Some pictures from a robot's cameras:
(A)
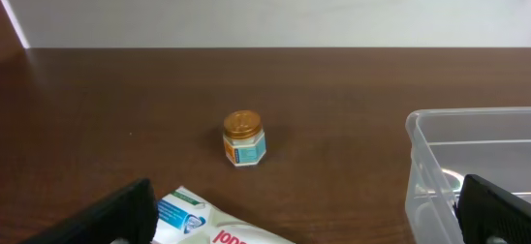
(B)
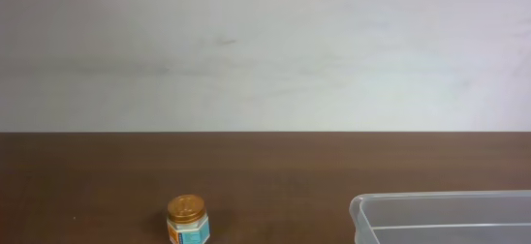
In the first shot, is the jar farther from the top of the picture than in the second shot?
no
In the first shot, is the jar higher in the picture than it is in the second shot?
yes
